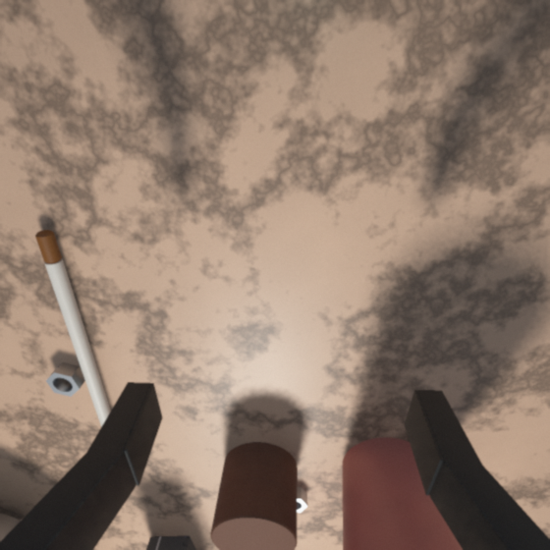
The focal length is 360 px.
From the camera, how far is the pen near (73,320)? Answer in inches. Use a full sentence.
The camera is separated from the pen near (73,320) by 7.1 inches.

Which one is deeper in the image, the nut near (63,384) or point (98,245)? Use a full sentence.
Between the nut near (63,384) and point (98,245), the one that lies farther from the camera is the nut near (63,384).

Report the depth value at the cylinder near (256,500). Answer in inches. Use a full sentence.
The distance from the camera to the cylinder near (256,500) comes out to 7.7 inches.

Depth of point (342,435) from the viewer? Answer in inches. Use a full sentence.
From the viewpoint of this photo, point (342,435) is 8.7 inches away.

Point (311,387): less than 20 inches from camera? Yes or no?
Yes.

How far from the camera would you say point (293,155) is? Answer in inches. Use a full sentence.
The camera depth at point (293,155) is 5.6 inches.

